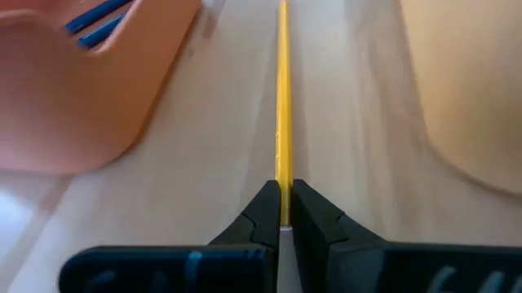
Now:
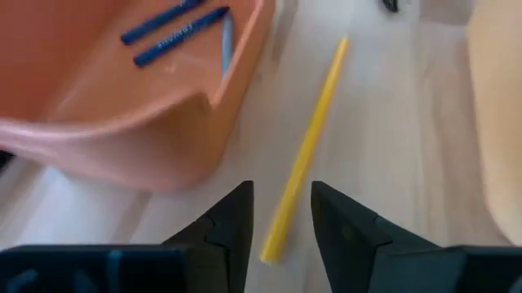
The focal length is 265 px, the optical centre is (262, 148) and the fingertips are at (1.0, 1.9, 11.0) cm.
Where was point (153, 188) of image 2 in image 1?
[67, 169]
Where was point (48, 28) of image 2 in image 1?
out of view
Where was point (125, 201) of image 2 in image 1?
[40, 190]
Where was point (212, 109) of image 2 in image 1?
[96, 56]
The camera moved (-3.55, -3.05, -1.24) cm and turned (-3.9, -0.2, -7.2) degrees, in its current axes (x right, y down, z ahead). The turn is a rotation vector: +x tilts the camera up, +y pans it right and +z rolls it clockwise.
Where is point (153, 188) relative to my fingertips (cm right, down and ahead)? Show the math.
Same point in image 1: (67, 169)
Lens distortion: small
Without the rotation = (67, 169) rotated by (3.9, 0.2, 7.2) degrees = (68, 126)
Shift in x = 68 - 153 = -85 px
Pixels from centre = 68 - 262 = -194 px
Depth = (focal length * move right - pixels from centre * move ahead) / shift = (265 * (-3.55) - (-194) * (-1.24)) / (-85) = (-940.75 - 240.56) / (-85) = -1181.31 / (-85) = 13.9 cm
Right of the camera = (x - centre x) * depth / focal length = (153 - 262) * 13.9 / 265 = -5.7 cm
Down from the camera = (y - centre y) * depth / focal length = (188 - 148) * 13.9 / 265 = 2.1 cm
Offset = (right, down, depth) - fingertips = (-5.7, 2.1, 13.9) - (1.0, 1.9, 11.0) = (-6.7, 0.2, 2.9) cm
Would the fingertips close on that exact spot? no
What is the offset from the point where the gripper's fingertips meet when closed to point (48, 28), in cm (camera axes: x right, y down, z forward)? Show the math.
Same point in image 1: out of view, so can't triangulate
Depth by eye: about 16.5 cm
Right of the camera: about -13.5 cm
Down from the camera: about -7.6 cm
Offset = (right, down, depth) - fingertips = (-13.5, -7.6, 16.5) - (1.0, 1.9, 11.0) = (-14.5, -9.5, 5.5) cm
Would the fingertips close on that exact spot? no
